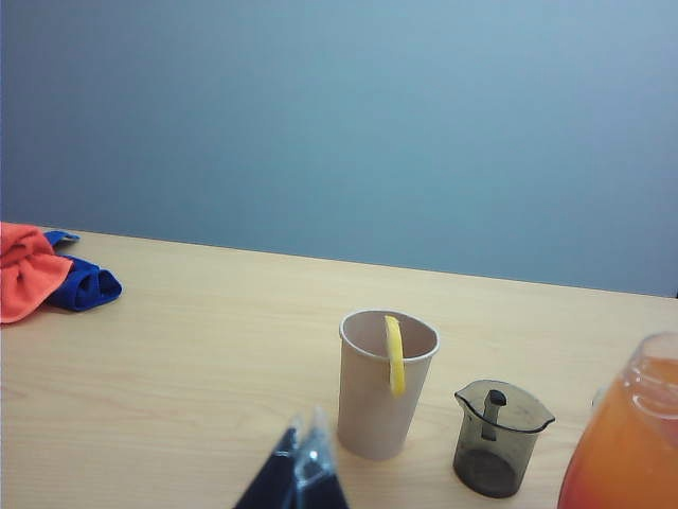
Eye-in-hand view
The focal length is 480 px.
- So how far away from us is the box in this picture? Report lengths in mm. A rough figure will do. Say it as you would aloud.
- box not found
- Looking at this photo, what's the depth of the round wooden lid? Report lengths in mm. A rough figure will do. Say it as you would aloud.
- round wooden lid not found
- Give the pixel coordinates of an off-white paper cup.
- (387, 387)
- Depth reading at pixel (553, 64)? Report lengths in mm. A rough figure will do. Say it as you would aloud.
- six hundred seventy millimetres
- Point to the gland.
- not in frame
- I want to know how far pixel (406, 474) is from the yellow lemon slice at (394, 353). Report lengths in mm. A rough figure will do. Say it as you would aloud.
- one hundred six millimetres
- Distance of pixel (518, 258) from the lens? Report lengths in mm. A rough figure will do. Say it as you would aloud.
- seven hundred sixty-one millimetres
